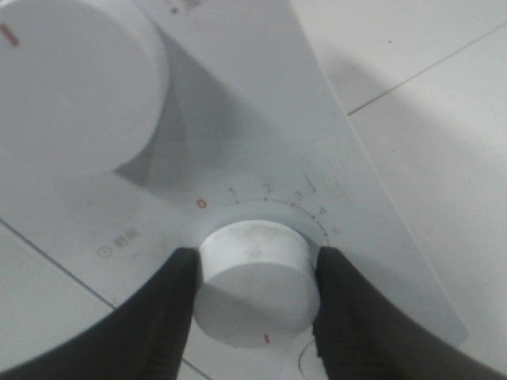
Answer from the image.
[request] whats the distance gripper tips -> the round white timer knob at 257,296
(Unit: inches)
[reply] 0.6
